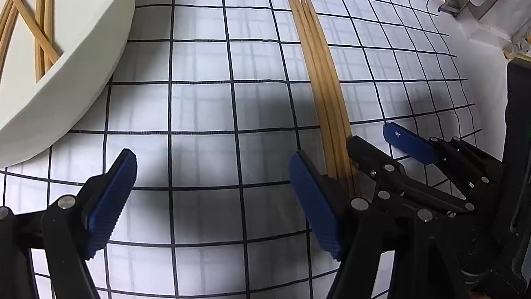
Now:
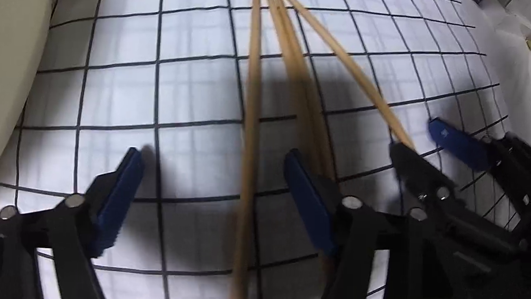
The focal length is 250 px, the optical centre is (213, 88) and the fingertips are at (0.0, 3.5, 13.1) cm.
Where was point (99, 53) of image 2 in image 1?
[180, 31]
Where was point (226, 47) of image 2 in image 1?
[272, 35]
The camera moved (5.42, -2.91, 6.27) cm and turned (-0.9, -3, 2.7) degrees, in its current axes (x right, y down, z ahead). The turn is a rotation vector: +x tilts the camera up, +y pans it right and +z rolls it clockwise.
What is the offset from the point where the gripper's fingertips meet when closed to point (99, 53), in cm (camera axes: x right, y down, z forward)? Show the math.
Match in image 1: (180, 31)
Lens distortion: too large to triangulate
Estimated depth ≈ 14.8 cm
Right of the camera ≈ -7.4 cm
Down from the camera ≈ -2.2 cm
Offset = (right, down, depth) − fingertips = (-7.4, -2.2, 14.8) − (0.0, 3.5, 13.1) = (-7.4, -5.7, 1.7) cm
Is that point where the fingertips would close? no
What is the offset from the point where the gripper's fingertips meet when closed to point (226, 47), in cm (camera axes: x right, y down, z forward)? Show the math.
Match in image 1: (272, 35)
Lens distortion: small
Without the rotation = (272, 35) rotated by (0.9, 3, -2.7) degrees = (284, 27)
Disparity in x = 284 − 226 = 58 px
Pixels from centre = 284 − 213 = 71 px
Depth = (focal length × move right − pixels from centre × move ahead) ÷ disparity = (250 × 5.42 − 71 × 6.27) ÷ 58 = (1355 − 445.17) ÷ 58 = 909.83 ÷ 58 = 15.7 cm
Right of the camera = (x − centre x) × depth ÷ focal length = (226 − 213) × 15.7 ÷ 250 = 0.8 cm
Down from the camera = (y − centre y) × depth ÷ focal length = (47 − 88) × 15.7 ÷ 250 = -2.6 cm
Offset = (right, down, depth) − fingertips = (0.8, -2.6, 15.7) − (0.0, 3.5, 13.1) = (0.8, -6.1, 2.6) cm
Is that point where the fingertips would close? no
